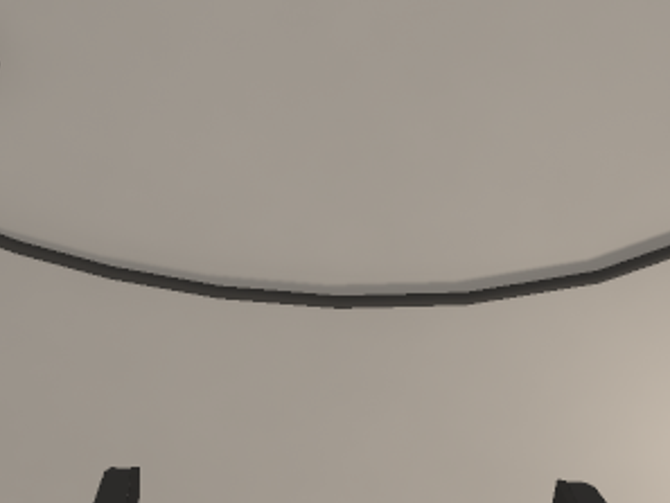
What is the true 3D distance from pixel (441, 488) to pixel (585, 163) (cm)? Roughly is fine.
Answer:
14 cm.
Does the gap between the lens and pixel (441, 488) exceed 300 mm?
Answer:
Yep.
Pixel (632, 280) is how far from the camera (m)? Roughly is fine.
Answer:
0.40 m.
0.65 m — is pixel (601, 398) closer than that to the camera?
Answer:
Yep.
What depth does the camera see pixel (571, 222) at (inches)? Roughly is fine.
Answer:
15 in.
